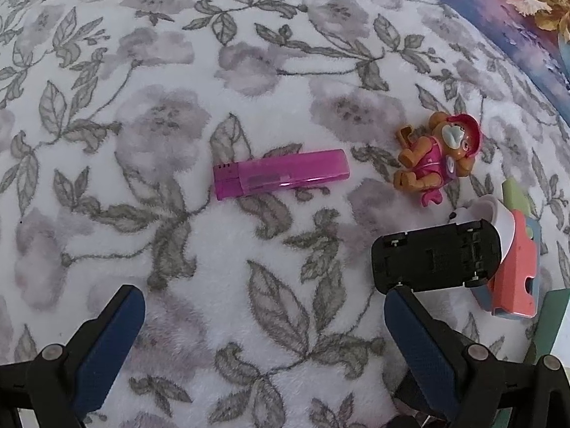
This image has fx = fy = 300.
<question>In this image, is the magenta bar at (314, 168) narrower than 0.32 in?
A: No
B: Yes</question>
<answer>A</answer>
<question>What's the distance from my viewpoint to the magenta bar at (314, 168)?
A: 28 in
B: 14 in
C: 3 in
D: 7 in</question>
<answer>D</answer>
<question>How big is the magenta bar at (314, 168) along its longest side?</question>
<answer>3 in.</answer>
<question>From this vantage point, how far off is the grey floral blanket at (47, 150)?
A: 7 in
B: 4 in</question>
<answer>A</answer>
